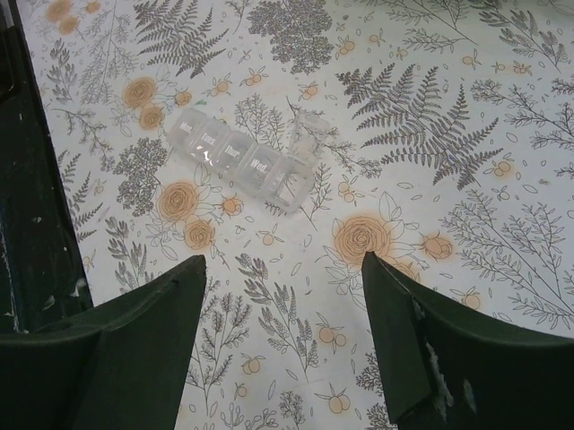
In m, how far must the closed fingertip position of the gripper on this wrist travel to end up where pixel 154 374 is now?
0.069

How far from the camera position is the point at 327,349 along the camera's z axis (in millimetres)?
258

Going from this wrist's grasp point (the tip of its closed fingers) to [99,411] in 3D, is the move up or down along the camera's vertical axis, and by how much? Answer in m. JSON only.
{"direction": "down", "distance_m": 0.019}

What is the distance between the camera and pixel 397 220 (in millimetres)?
277

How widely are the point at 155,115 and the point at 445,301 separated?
13.85 inches

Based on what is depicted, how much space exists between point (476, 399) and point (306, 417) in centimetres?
21.6

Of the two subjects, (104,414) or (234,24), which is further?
(234,24)

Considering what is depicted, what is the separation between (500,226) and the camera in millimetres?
259

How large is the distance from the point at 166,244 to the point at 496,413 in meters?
0.294

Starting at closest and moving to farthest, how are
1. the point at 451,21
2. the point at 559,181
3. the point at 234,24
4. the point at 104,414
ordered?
the point at 104,414 → the point at 559,181 → the point at 451,21 → the point at 234,24

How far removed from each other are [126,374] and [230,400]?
0.211 metres

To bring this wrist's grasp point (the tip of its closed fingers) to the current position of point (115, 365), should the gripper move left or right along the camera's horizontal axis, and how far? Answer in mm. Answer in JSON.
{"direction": "left", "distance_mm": 34}

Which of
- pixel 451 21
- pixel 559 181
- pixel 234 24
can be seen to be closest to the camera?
pixel 559 181

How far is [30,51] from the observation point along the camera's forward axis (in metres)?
0.448

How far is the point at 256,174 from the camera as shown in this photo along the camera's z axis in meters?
0.291

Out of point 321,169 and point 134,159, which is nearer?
point 321,169

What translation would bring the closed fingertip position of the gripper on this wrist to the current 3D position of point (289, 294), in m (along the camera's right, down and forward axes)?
(0.003, 0.040, 0.128)

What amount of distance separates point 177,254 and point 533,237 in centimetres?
28.1

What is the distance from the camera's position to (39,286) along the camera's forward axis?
335 millimetres

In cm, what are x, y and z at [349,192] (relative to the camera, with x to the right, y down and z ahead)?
(5.1, -2.2, 29.3)

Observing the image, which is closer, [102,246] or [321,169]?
[321,169]

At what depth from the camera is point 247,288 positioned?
0.286 meters

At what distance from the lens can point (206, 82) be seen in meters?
0.365

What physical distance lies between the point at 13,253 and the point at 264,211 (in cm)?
26.5

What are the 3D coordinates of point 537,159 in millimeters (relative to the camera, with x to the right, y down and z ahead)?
(193, -46, 268)

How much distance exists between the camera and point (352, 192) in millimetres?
293

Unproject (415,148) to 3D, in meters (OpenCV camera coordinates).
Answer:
(0.107, -0.059, 0.293)
